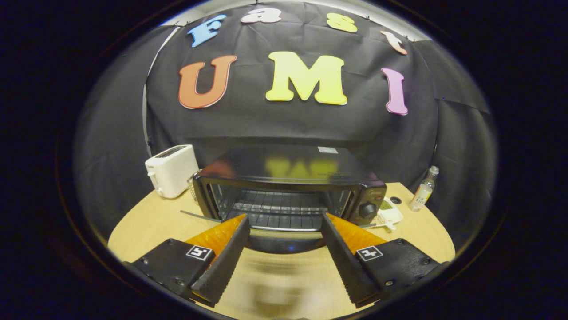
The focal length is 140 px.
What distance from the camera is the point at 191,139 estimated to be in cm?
49.5

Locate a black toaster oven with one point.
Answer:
(288, 166)

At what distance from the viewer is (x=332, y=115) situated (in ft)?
1.547

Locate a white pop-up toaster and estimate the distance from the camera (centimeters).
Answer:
(171, 171), 31.4 centimeters

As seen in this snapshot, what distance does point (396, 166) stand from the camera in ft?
1.725

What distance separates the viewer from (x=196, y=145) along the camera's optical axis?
0.501 metres

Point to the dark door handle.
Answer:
[284, 245]

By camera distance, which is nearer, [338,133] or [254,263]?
[254,263]

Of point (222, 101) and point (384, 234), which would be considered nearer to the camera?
point (384, 234)

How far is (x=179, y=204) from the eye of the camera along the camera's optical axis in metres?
0.288

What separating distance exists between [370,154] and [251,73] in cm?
59.0

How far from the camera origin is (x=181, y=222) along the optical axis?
22.8 cm

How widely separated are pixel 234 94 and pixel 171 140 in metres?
0.388

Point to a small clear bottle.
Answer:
[424, 189]

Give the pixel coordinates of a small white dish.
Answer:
[390, 215]

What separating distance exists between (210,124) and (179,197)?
1.076 ft

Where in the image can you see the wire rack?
(278, 209)

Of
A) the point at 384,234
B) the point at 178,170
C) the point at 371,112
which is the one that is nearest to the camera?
the point at 384,234

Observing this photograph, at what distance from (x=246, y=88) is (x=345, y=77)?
376 millimetres

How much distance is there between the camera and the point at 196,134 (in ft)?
1.607

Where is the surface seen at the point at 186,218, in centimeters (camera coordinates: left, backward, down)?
(23.7, -24.3, 15.3)

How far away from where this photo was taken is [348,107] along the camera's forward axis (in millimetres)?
459

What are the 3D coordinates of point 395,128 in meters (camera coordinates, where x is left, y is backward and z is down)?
(-0.466, -0.474, -0.168)
